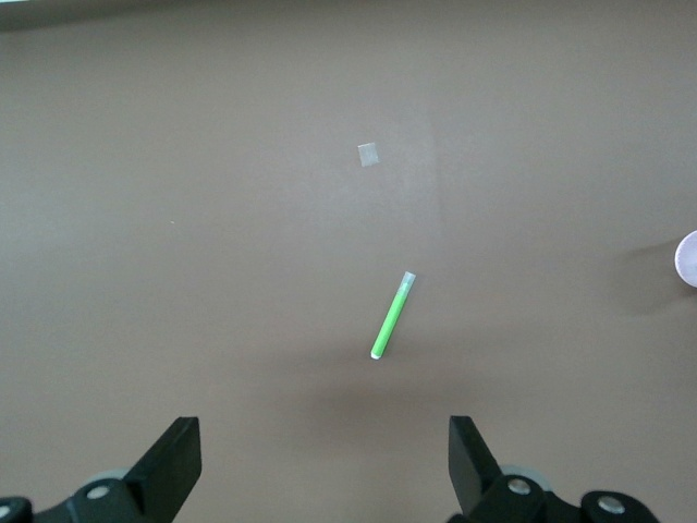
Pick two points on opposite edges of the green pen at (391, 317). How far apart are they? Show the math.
Physical size ≈ 13.3 cm
Opposite edges: (374, 359), (410, 273)
Apparent size = sqrt((410 - 374)^2 + (359 - 273)^2) = 93 px
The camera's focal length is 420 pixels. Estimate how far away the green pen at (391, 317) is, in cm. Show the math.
Depth = focal length * physical size / apparent size = 420 * 13.3 / 93 = 60.1 cm
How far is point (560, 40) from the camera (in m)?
0.558
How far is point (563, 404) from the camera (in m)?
0.590
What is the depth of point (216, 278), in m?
0.615
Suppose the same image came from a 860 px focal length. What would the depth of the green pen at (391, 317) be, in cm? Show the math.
Depth = focal length * physical size / apparent size = 860 * 13.3 / 93 = 123.0 cm
